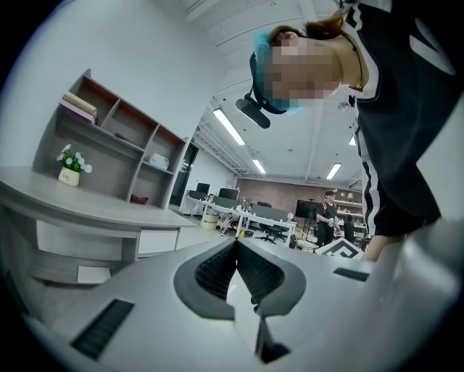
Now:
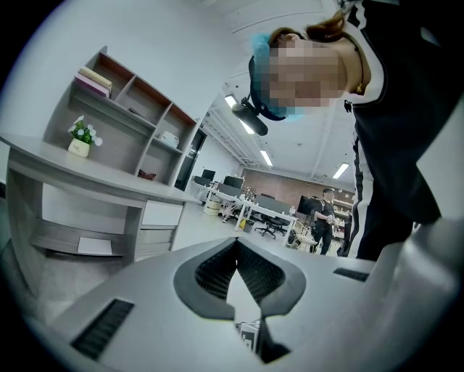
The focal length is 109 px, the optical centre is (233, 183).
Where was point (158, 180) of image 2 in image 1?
[151, 203]
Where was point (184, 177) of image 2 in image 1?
[178, 193]
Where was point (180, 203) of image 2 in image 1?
[175, 229]
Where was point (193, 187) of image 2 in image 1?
[188, 202]
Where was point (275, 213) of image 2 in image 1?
[273, 221]
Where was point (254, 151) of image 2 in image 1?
[247, 161]
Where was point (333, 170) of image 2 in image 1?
[326, 171]
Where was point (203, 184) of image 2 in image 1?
[198, 198]
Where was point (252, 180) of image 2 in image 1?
[247, 189]
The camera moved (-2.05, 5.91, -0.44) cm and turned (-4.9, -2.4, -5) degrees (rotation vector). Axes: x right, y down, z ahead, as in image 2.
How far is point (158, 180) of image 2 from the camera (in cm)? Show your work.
Match in image 1: (151, 203)
Lens distortion: too large to triangulate
Depth ≈ 76.3 cm
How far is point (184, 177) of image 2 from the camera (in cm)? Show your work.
Match in image 1: (178, 193)
Lens distortion: small
With the camera's turn undone = (178, 193) rotated by (4.9, 2.4, 5) degrees = (183, 179)
Parallax in y = 179 - 177 = 2 px, too small to triangulate
Depth ≈ 378.1 cm
